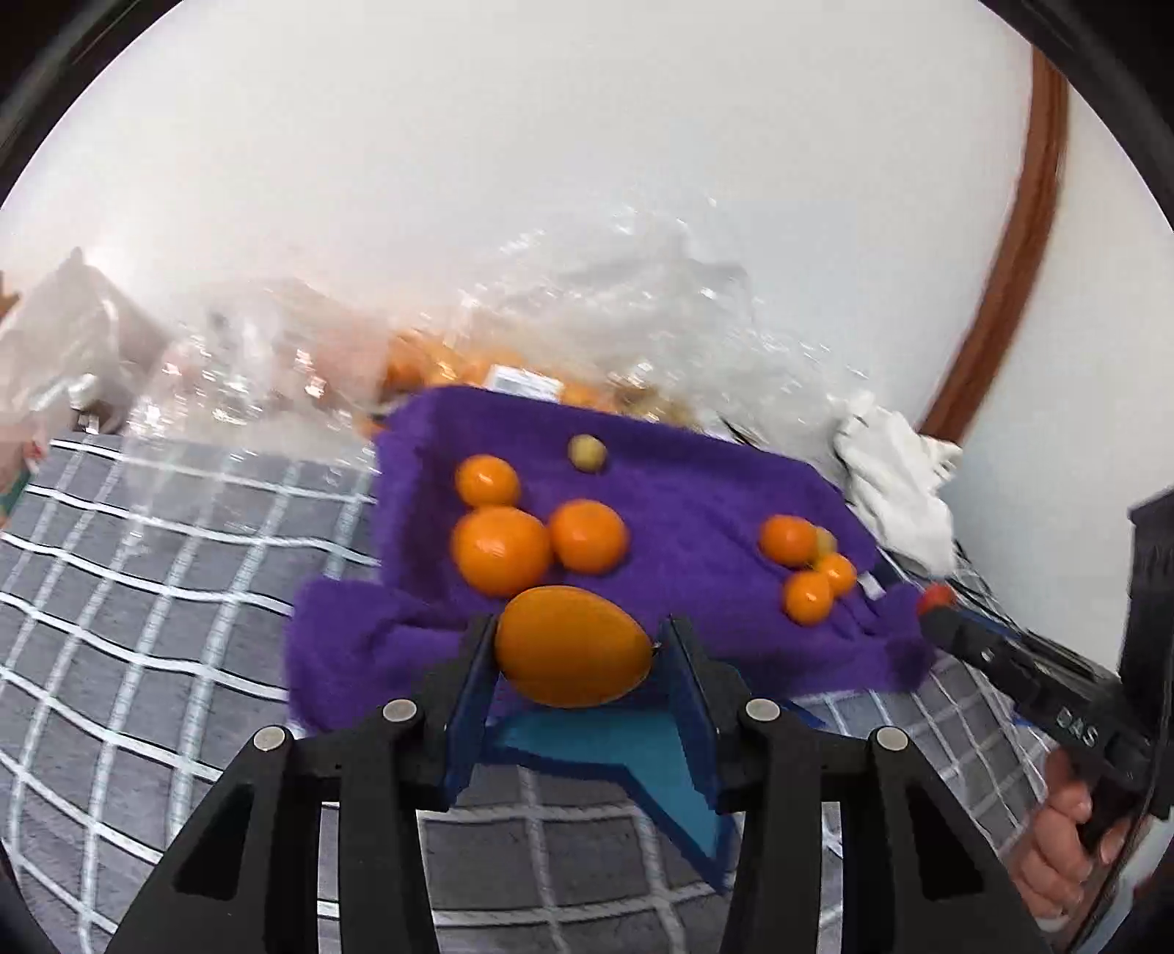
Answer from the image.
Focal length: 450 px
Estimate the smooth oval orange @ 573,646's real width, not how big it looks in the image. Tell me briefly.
roughly 0.040 m

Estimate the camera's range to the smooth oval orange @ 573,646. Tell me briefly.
Depth: 0.104 m.

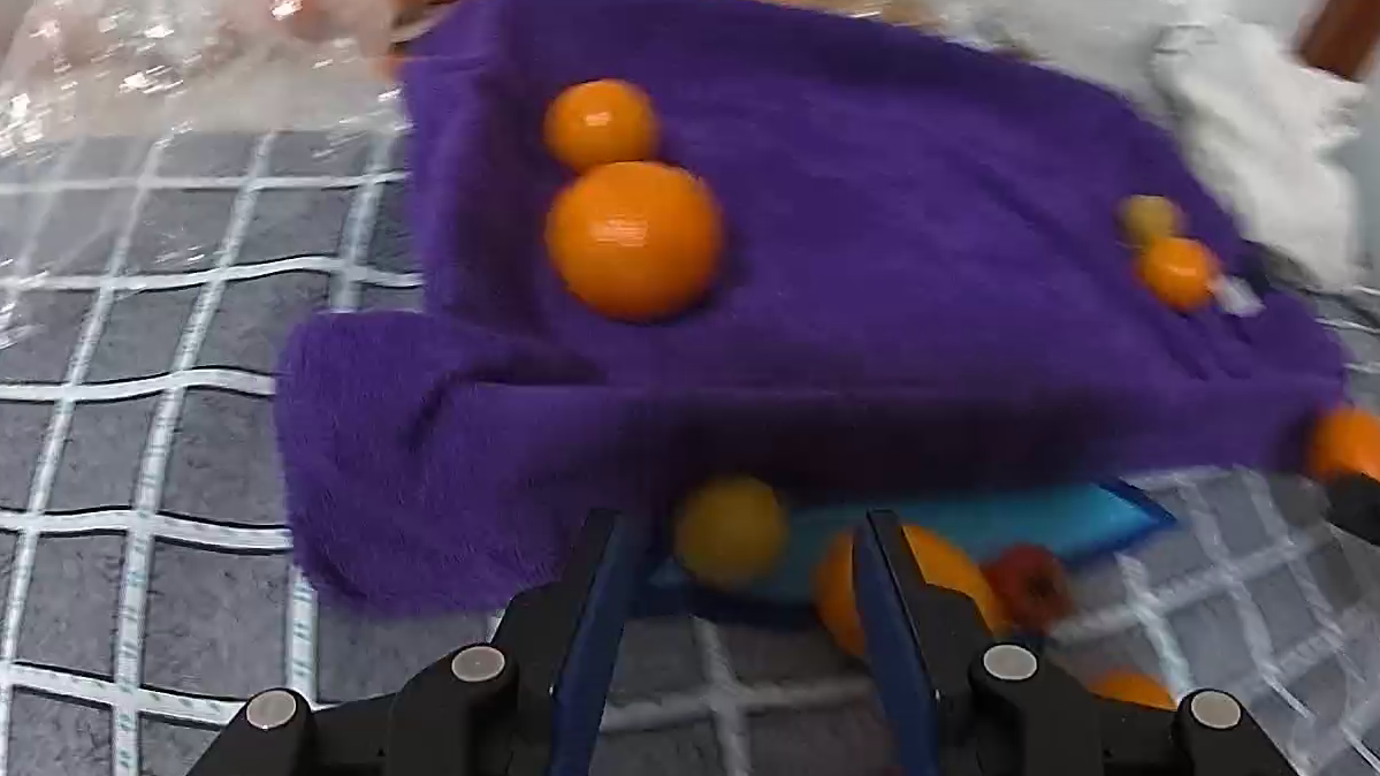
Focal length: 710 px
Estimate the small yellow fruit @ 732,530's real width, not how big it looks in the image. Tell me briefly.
roughly 0.024 m

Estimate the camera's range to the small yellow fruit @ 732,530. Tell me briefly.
Depth: 0.137 m.

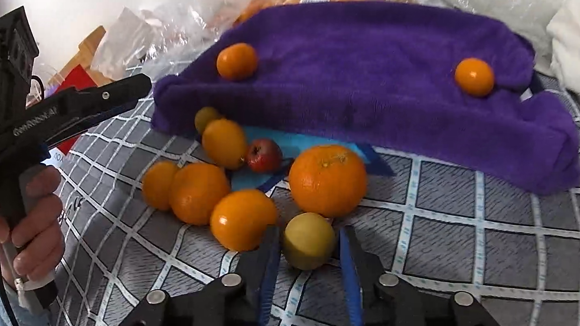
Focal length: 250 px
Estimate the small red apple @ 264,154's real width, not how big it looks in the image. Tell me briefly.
roughly 0.023 m

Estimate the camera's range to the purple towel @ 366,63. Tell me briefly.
Depth: 0.219 m.

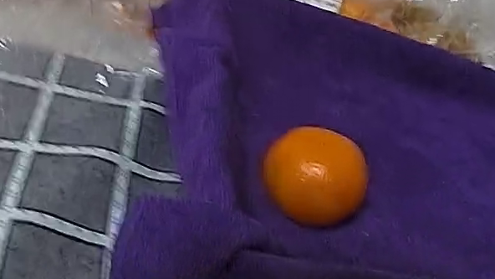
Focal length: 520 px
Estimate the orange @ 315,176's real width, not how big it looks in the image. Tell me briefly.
roughly 0.044 m

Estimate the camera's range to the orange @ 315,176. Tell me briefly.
Depth: 0.202 m.

